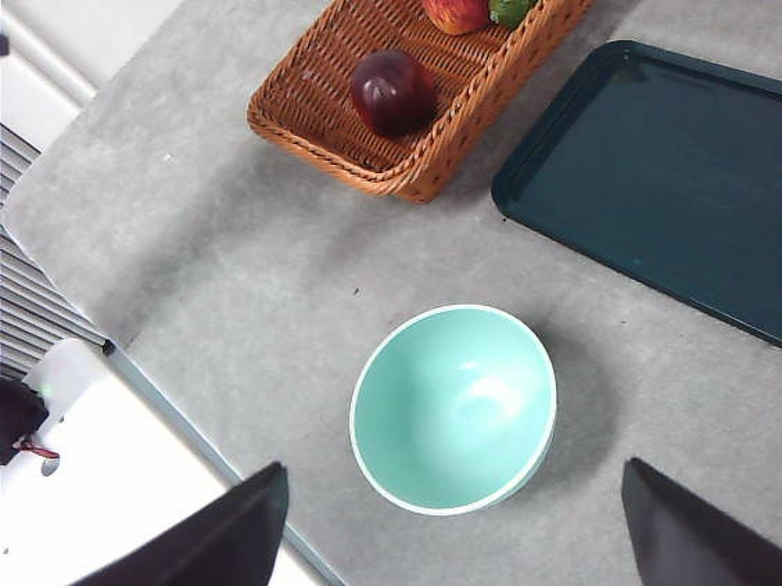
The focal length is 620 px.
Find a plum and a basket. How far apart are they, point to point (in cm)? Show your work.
Plum: pixel (391, 89), depth ≈ 46.5 cm
Basket: pixel (458, 104), depth ≈ 42.2 cm
Gap in the image plane ≈ 5.6 cm
Depth gap = 46.5 - 42.2 = 4.3 cm
Distance = √(gap in the image plane² + depth gap²) = √(5.6² + 4.3²) = 7.1 cm
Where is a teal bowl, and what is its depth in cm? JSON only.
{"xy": [455, 406], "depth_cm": 39.0}
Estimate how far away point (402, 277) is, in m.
0.46
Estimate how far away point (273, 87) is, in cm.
50.9
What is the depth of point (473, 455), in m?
0.38
